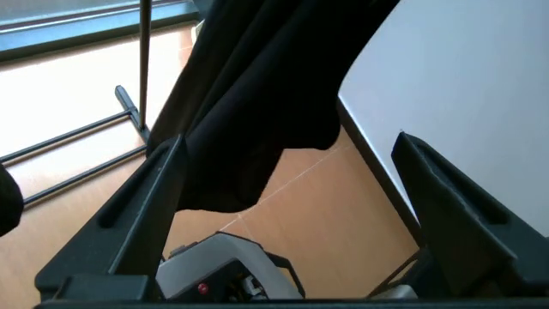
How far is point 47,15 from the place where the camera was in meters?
1.115

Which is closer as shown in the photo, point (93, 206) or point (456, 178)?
point (456, 178)

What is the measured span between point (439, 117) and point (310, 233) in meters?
0.775

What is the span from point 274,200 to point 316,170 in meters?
0.293

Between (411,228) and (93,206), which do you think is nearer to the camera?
(93,206)

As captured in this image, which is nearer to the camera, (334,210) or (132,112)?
(132,112)

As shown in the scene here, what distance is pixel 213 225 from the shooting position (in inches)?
46.10

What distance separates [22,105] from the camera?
1038 mm

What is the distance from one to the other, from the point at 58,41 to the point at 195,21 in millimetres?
621

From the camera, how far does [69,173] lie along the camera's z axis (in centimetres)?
103.1

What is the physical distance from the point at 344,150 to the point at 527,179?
2.566 ft

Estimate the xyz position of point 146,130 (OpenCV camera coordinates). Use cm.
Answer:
(-51.5, -9.3, 114.1)

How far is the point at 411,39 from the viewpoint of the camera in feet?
3.766

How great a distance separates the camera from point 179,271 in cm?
82.5

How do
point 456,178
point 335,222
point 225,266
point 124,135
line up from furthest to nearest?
point 335,222
point 124,135
point 225,266
point 456,178

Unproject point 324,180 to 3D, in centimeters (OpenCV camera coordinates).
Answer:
(27.3, 14.1, 146.8)

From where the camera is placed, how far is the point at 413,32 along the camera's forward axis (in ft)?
3.708

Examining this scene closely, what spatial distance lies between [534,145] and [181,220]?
134.3 cm

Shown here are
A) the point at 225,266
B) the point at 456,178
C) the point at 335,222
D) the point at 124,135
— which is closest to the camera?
the point at 456,178

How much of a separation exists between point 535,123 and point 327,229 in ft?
2.970

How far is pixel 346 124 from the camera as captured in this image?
1612 mm

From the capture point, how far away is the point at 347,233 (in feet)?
4.680

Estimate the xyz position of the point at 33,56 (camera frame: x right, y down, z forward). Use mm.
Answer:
(-950, -387, 1107)
